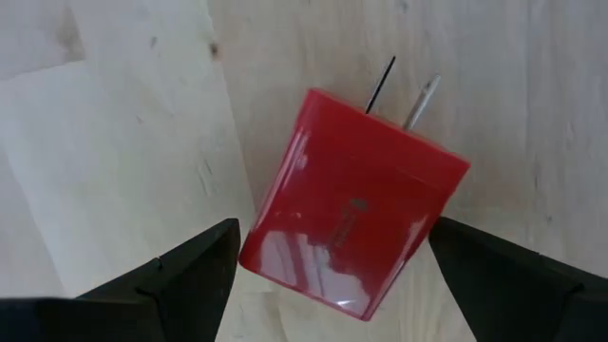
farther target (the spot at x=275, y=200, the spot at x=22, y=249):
spot at x=22, y=249
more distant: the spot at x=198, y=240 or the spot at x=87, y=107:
spot at x=87, y=107
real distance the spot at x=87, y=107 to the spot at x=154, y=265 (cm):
7.5
